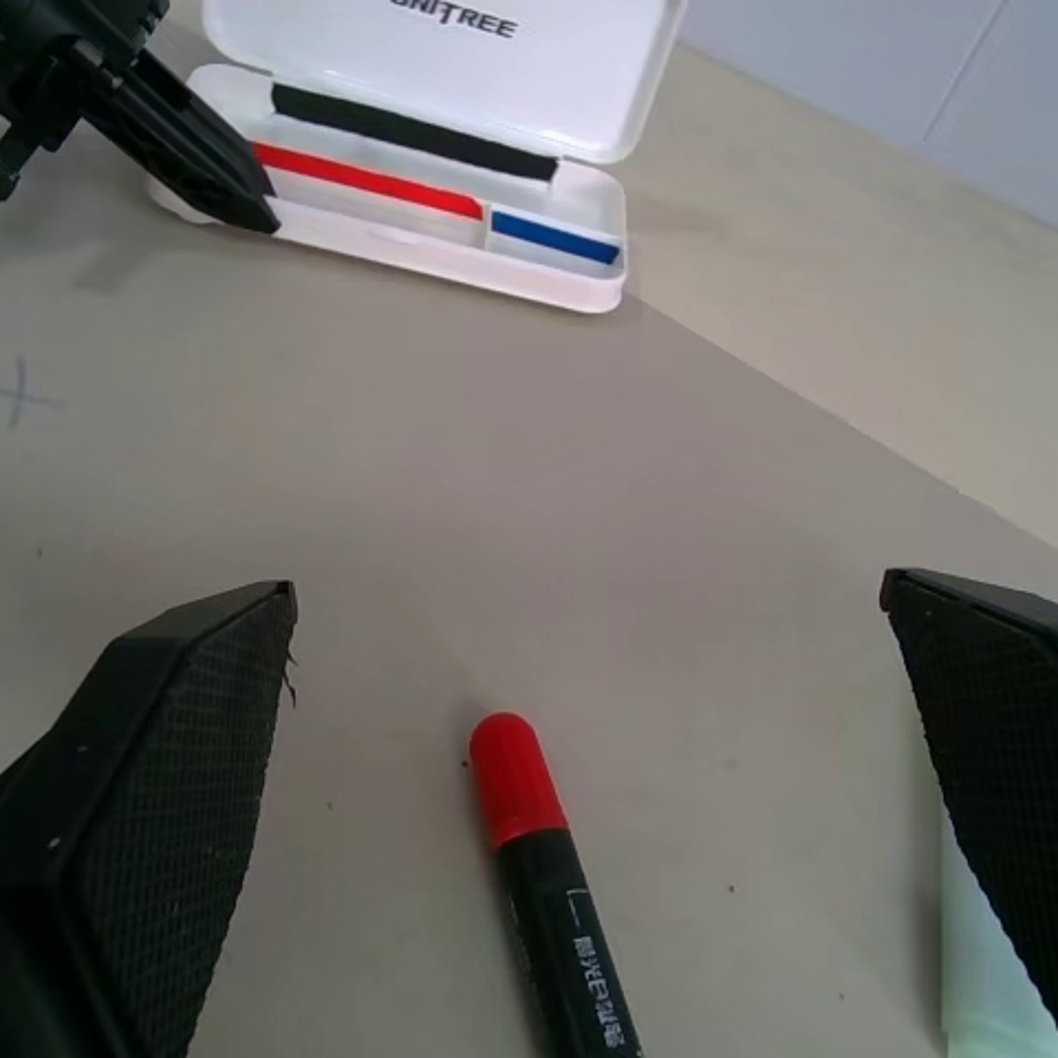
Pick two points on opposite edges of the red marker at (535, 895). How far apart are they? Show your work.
Real span ≈ 1.7 cm
Edge pixels: (509, 904), (585, 880)
Apparent span = √((585 - 509)² + (904 - 880)²) = 80 px
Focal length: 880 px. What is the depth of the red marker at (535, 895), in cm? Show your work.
Distance = focal length · real span / apparent span = 880 · 1.7 / 80 = 18.7 cm
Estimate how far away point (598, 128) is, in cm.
37.6
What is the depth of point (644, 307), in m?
0.394
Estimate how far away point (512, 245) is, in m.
0.366
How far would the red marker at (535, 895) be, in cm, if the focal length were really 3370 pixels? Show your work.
Distance = focal length · real span / apparent span = 3370 · 1.7 / 80 = 71.6 cm
